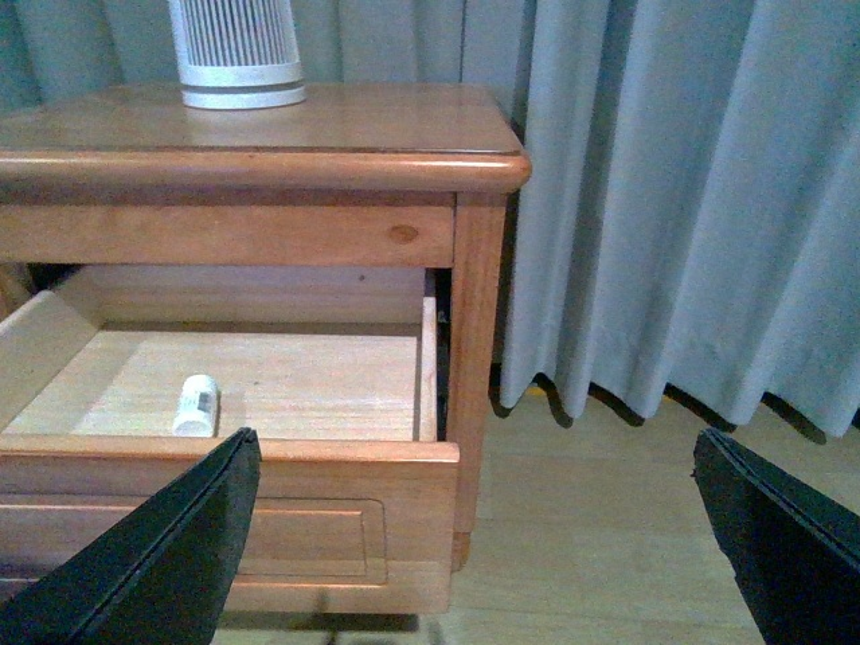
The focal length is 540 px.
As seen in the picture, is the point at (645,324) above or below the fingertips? In the picture, the point at (645,324) is above the fingertips.
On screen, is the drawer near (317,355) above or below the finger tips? The drawer near (317,355) appears above the finger tips in the shot.
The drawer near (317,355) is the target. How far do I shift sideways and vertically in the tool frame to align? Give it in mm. The alignment correction needed for the drawer near (317,355) in the gripper's frame is 118 millimeters left and 212 millimeters down.
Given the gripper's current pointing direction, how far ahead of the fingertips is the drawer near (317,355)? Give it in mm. Ignoring sideways offset, the drawer near (317,355) is ahead of the fingertips along the tool axis by 359 millimeters.
